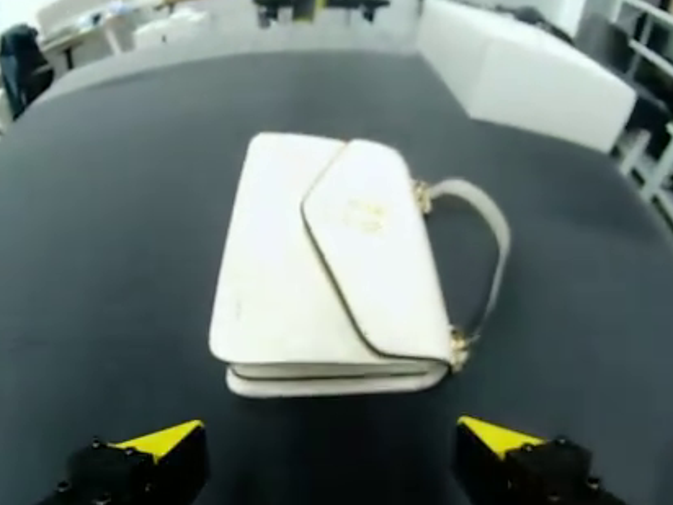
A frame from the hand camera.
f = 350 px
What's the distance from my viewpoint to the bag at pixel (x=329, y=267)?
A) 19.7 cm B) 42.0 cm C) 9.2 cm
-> A) 19.7 cm
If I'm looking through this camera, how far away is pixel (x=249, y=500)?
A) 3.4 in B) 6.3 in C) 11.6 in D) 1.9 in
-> B) 6.3 in
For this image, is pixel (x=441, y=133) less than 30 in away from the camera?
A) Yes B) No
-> A) Yes
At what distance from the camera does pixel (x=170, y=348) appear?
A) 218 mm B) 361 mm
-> A) 218 mm
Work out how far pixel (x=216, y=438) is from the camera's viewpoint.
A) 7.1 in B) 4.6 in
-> A) 7.1 in
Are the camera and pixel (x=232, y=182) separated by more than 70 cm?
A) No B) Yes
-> A) No
